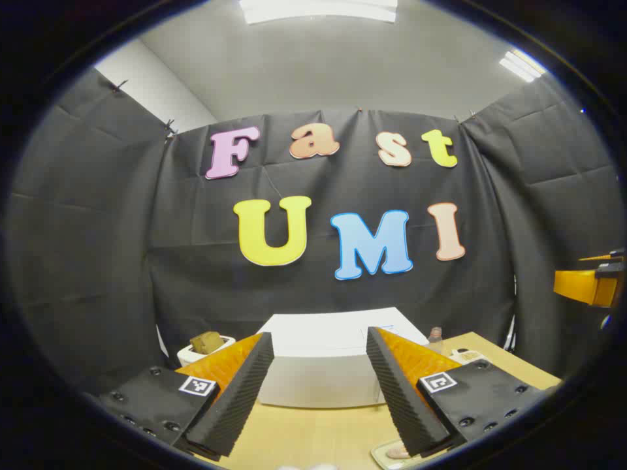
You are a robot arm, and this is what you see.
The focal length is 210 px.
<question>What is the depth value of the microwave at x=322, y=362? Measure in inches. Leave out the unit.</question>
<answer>14.9</answer>
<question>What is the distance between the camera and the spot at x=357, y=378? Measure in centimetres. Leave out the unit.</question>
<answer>37.5</answer>
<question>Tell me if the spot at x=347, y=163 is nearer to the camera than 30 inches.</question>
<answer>no</answer>
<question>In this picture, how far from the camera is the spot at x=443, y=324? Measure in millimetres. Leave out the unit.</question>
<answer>807</answer>
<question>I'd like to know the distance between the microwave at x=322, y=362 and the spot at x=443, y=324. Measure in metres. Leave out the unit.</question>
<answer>0.786</answer>
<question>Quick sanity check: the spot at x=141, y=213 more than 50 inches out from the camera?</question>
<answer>no</answer>
